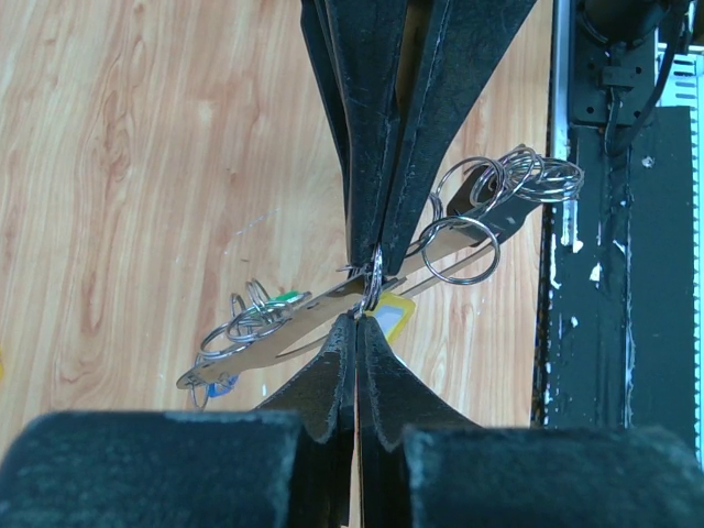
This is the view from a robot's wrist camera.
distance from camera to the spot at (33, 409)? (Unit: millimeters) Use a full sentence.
The depth of the spot at (33, 409) is 380 millimeters.
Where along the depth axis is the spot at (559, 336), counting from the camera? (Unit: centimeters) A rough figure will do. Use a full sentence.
The spot at (559, 336) lies at roughly 38 centimeters from the camera.
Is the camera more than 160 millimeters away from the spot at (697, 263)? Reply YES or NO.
YES
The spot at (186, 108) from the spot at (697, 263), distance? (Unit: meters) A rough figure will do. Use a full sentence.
distance from the spot at (186, 108) to the spot at (697, 263) is roughly 0.45 meters
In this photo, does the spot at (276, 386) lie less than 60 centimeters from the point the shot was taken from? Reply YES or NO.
YES
